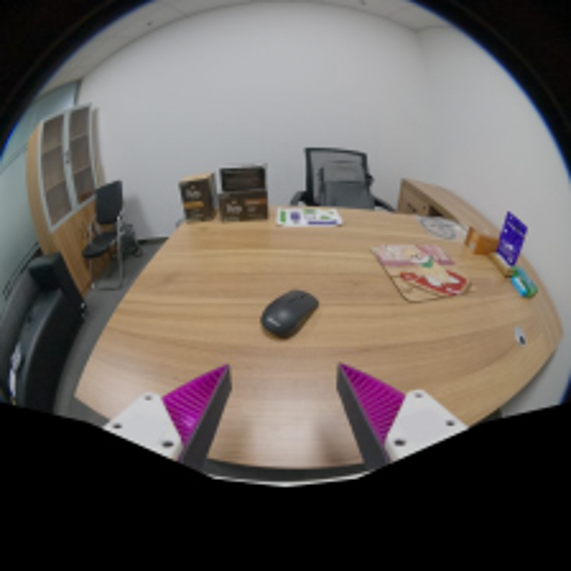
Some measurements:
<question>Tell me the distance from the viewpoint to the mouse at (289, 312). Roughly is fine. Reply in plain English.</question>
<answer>The photo places the mouse at (289, 312) at a depth of 34 cm.</answer>
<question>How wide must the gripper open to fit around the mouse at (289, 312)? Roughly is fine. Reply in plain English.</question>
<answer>Side to side, the width of the mouse at (289, 312) is about 6 cm.</answer>
